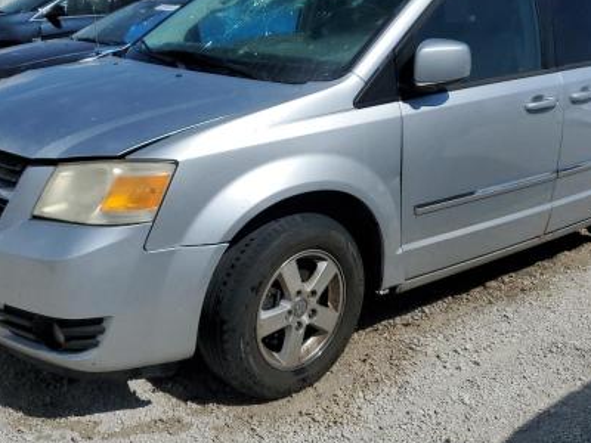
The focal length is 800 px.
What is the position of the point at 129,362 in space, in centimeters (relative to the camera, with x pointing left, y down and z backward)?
(56, 48, -276)

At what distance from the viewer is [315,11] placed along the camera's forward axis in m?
3.60

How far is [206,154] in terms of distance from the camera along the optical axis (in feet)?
8.83

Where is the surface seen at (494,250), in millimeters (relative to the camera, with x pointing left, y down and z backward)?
(-950, 137, -3842)

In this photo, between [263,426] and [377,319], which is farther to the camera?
[377,319]

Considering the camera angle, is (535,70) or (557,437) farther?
(535,70)

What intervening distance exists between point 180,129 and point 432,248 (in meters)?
1.31

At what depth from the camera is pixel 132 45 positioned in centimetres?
415

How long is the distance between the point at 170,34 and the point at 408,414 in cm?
221

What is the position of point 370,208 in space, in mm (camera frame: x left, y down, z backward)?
(-294, -50, -3158)

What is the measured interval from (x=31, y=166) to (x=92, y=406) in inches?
37.5

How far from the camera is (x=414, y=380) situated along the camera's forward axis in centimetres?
332

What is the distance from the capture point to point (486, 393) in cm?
322

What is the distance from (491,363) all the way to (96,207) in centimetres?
183

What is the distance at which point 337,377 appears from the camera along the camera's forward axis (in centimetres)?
332

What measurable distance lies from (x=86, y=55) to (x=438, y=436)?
4.83m

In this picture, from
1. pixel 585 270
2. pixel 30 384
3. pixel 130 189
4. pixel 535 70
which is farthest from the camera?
pixel 585 270

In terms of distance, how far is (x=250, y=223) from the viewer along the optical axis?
2.88m

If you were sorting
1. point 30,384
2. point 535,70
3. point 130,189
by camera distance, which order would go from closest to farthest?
1. point 130,189
2. point 30,384
3. point 535,70

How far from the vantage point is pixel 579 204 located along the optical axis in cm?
425

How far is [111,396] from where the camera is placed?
314cm

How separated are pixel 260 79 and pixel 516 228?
1.51m
